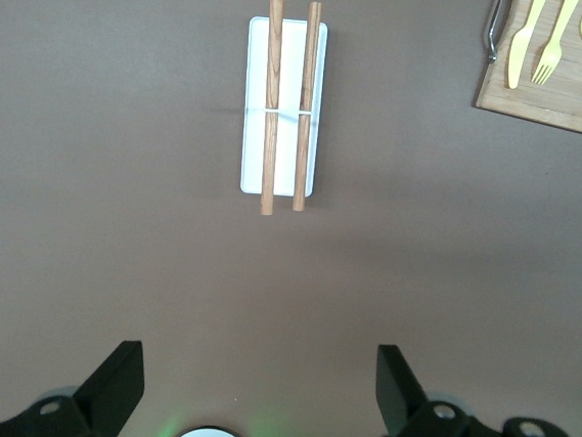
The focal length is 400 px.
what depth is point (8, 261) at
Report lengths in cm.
It's 60.4cm away.

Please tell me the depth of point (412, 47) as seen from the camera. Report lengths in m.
Depth: 0.556m.

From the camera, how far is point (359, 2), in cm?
Looks like 53.8cm.

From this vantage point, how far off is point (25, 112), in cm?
That's 54.9cm.

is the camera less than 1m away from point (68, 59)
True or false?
True.

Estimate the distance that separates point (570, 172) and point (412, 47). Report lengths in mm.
Roughly 317mm.

